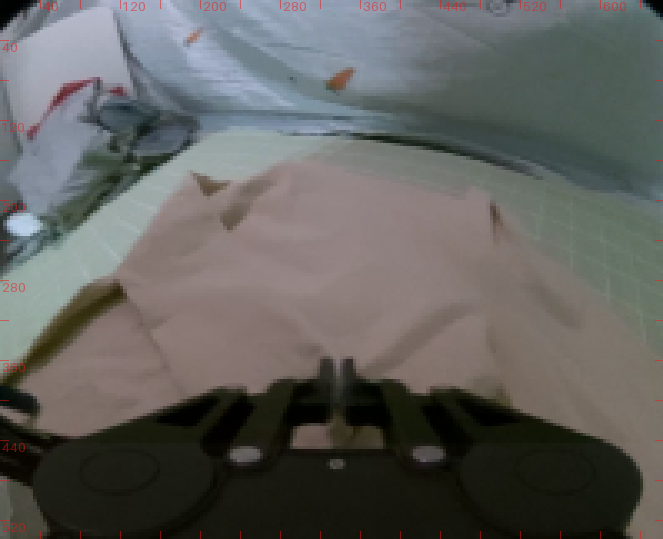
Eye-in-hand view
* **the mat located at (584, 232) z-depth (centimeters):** 23
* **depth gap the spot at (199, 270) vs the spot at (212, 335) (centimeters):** 7
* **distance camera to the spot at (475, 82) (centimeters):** 31
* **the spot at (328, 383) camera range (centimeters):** 9
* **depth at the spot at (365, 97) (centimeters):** 42
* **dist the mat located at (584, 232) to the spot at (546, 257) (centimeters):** 8
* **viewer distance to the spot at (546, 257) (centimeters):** 21
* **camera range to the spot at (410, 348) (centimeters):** 15
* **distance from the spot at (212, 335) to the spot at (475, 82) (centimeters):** 40
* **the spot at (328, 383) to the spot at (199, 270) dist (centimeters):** 18
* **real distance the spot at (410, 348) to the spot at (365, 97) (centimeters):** 41
